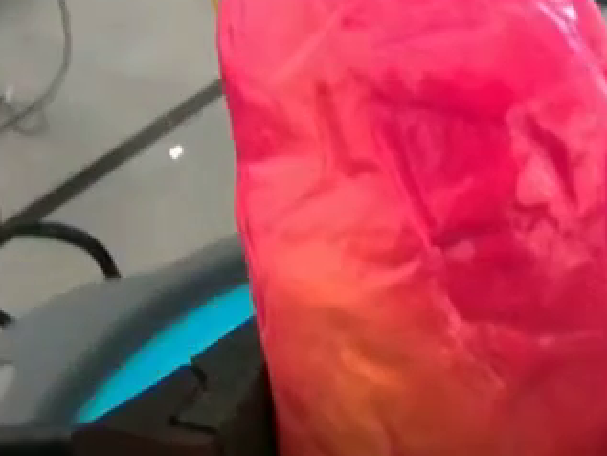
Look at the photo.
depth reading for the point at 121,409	7.1 cm
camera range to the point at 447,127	6.7 cm
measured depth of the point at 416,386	6.8 cm
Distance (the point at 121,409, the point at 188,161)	174.8 cm
